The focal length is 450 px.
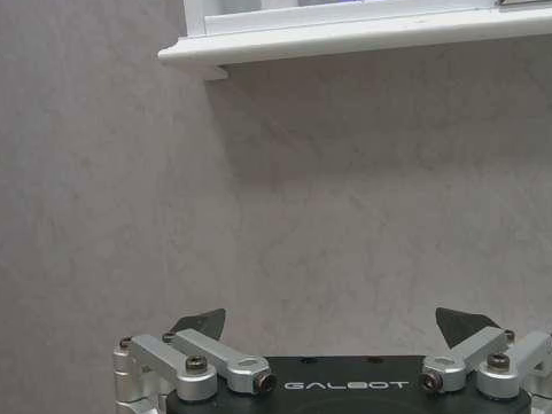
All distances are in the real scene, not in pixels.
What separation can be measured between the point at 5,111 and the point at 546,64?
0.63m

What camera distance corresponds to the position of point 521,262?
509 millimetres

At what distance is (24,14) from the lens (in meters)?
0.55

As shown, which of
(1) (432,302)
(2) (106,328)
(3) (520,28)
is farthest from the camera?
(2) (106,328)

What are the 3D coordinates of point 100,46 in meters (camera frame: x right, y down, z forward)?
(-0.204, -0.187, 0.541)

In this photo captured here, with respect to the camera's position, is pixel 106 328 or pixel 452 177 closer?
pixel 452 177

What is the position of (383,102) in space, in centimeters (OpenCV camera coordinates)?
(12.2, -11.8, 50.5)

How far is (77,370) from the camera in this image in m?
0.61

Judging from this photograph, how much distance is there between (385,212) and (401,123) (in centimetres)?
10.4

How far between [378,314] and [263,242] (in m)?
0.17

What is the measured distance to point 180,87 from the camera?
21.06 inches

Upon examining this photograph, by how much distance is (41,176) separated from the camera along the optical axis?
576 millimetres

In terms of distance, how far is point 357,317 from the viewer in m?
0.55

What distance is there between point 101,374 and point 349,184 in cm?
41.1

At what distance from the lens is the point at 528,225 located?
502 millimetres

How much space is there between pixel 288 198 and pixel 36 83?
1.090 feet

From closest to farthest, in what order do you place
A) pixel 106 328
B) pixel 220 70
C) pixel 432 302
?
pixel 220 70, pixel 432 302, pixel 106 328

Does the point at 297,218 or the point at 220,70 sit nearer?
the point at 220,70

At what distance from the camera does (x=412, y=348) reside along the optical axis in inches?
21.70

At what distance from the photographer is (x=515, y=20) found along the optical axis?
36.0 centimetres

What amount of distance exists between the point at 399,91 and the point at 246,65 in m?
0.18

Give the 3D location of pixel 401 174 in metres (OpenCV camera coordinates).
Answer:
(0.145, -0.037, 0.514)

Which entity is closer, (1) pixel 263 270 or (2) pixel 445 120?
(2) pixel 445 120
